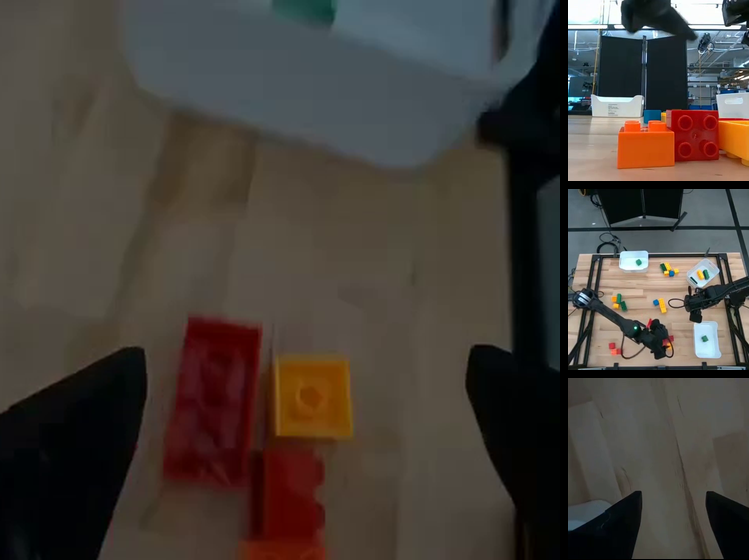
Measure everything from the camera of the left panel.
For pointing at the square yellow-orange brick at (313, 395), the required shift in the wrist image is down.
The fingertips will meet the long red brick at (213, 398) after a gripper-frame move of 31 mm to the left, 54 mm down and 74 mm forward.
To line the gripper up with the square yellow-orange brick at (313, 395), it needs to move 9 mm to the right.
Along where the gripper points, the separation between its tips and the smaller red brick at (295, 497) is 49 mm.
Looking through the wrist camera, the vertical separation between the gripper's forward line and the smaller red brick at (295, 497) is 79 mm down.
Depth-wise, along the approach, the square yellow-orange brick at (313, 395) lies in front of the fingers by 81 mm.
